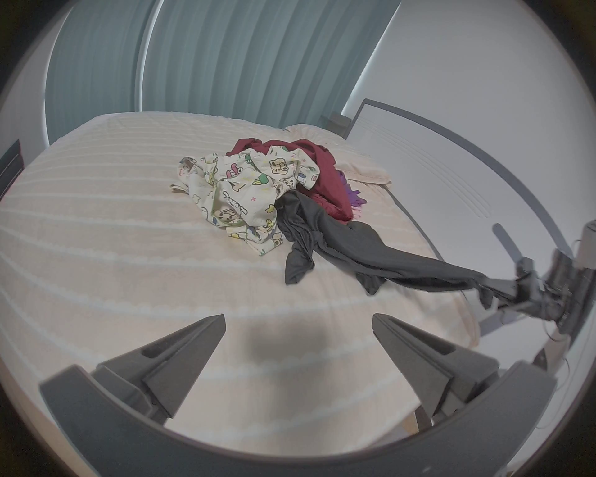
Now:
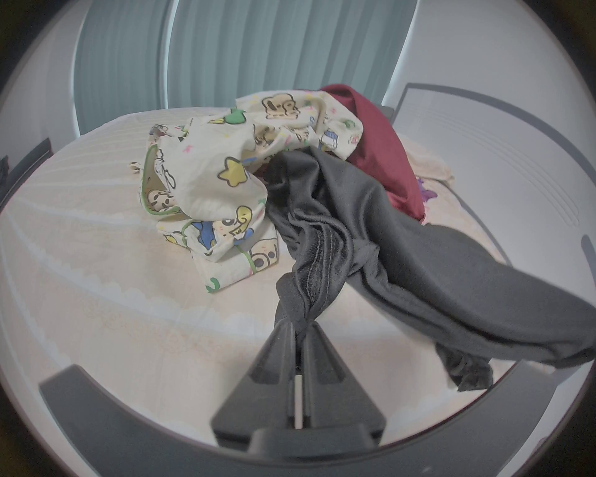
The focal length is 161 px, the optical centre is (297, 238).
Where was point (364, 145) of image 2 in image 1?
[320, 179]
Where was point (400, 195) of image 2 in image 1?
[338, 206]
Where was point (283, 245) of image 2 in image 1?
[282, 234]
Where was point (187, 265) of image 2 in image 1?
[246, 246]
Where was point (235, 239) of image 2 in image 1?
[268, 234]
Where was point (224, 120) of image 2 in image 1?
[261, 182]
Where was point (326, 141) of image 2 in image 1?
[299, 179]
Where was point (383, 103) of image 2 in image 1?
[342, 113]
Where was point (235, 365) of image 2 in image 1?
[277, 279]
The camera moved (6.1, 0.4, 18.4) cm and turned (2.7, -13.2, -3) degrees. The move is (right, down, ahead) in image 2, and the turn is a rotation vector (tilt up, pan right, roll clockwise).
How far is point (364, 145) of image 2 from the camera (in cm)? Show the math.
Match in image 1: (320, 179)
Lens distortion: too large to triangulate
Depth by eye: about 19.5 cm
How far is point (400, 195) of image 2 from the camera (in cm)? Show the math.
Match in image 1: (338, 206)
Lens distortion: too large to triangulate
Depth by eye: about 19.9 cm
